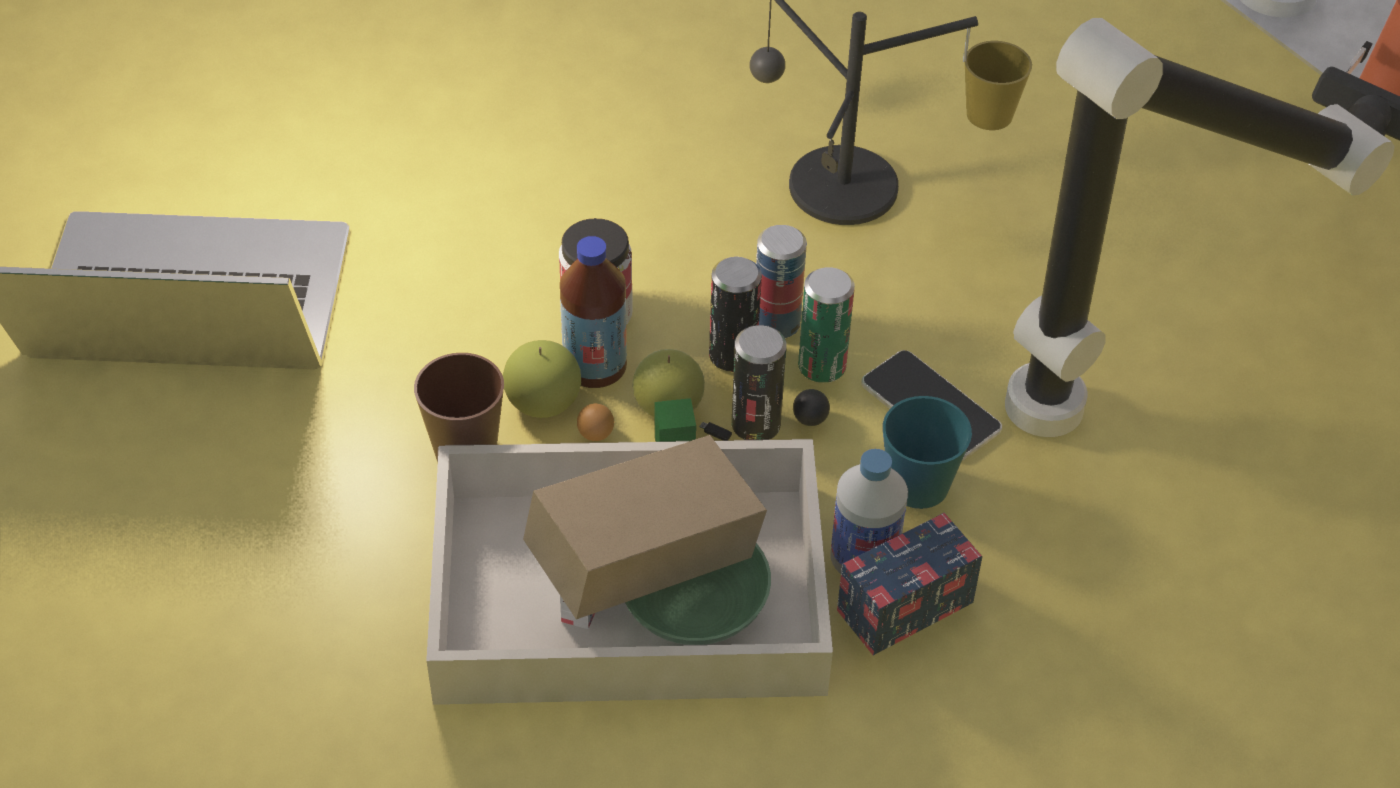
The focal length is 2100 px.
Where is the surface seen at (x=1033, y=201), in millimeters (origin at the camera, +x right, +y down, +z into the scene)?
(395, -228, 2486)

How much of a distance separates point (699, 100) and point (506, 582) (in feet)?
2.499

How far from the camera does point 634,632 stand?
2.068m

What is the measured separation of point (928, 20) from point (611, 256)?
68.4 centimetres

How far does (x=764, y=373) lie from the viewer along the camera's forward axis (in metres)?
2.146

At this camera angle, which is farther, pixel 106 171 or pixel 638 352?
pixel 106 171

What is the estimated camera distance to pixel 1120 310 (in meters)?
2.371

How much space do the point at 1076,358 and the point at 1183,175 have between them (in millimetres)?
468

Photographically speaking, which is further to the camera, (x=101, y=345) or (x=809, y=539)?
(x=101, y=345)

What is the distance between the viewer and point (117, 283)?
2113 millimetres

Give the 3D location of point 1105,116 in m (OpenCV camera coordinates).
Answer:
(0.370, -0.253, 1.914)

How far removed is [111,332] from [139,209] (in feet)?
0.897

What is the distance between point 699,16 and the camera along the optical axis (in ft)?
8.860

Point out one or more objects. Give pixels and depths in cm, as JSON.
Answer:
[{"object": "ball", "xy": [595, 422], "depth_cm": 220.3}, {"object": "can", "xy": [758, 383], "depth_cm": 215.7}]

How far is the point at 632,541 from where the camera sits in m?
1.961

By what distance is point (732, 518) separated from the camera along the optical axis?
2006 millimetres

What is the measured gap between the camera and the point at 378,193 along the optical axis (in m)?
2.475

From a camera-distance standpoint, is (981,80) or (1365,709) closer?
(1365,709)
